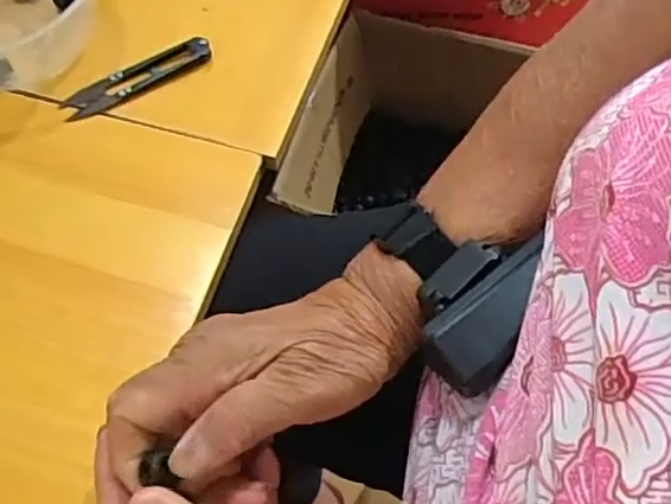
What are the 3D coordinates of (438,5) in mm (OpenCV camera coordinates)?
(130, -313, 917)

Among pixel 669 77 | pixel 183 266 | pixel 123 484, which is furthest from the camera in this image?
pixel 183 266

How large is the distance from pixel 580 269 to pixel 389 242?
4.21 inches

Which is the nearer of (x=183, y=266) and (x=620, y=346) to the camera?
(x=620, y=346)

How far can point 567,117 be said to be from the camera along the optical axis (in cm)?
30.2

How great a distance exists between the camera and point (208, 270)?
0.407 m

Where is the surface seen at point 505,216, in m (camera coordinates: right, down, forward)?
(0.072, -0.015, 0.306)

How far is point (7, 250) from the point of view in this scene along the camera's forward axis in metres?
0.406

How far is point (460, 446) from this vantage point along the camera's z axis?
0.296 meters

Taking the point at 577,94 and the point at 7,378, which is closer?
the point at 577,94

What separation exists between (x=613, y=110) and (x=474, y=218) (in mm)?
88

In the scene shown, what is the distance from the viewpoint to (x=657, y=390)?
0.189m

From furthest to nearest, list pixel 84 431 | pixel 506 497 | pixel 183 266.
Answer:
pixel 183 266 → pixel 84 431 → pixel 506 497

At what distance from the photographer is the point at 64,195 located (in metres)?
0.422

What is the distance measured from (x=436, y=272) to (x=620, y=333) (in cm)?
10.9

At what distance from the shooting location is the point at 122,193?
1.394 ft

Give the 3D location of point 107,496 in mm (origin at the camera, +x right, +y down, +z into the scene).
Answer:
(-94, 101, 294)

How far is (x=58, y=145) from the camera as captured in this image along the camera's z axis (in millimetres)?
437

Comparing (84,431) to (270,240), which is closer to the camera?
(84,431)

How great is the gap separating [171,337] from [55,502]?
9.8 centimetres

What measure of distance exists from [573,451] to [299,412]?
0.352 feet

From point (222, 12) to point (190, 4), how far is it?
0.029m

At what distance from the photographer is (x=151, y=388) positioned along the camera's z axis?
0.283 metres
